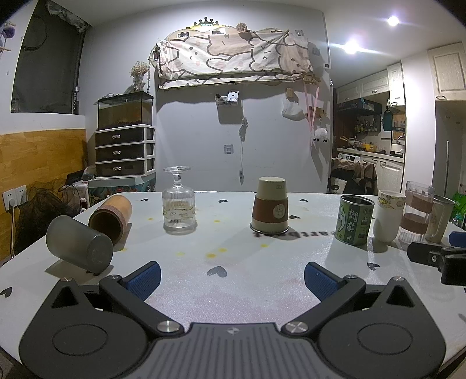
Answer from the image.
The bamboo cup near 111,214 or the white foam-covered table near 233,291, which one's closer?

The white foam-covered table.

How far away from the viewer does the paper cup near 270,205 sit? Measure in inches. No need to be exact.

16 in.

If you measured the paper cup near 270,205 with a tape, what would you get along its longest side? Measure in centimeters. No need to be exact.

11 cm.

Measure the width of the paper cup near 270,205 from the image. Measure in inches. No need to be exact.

3 in.

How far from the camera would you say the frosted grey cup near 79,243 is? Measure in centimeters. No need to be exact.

25 cm.

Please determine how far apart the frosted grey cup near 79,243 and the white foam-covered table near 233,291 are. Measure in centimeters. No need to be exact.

22 cm.

